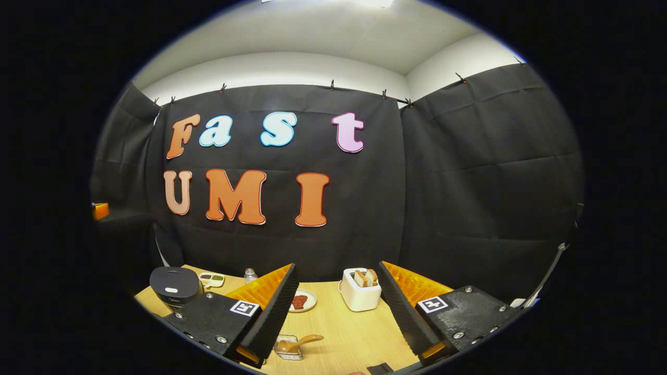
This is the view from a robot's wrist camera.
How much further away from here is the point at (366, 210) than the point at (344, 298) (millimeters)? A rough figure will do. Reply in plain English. From the camera, the point at (366, 210) is more distant than the point at (344, 298) by 320 mm.
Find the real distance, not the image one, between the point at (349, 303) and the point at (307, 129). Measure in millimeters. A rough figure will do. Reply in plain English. The segment joining the point at (349, 303) and the point at (307, 129) has a length of 983 mm.
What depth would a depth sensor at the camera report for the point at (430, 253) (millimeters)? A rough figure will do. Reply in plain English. The point at (430, 253) lies at roughly 736 mm from the camera.
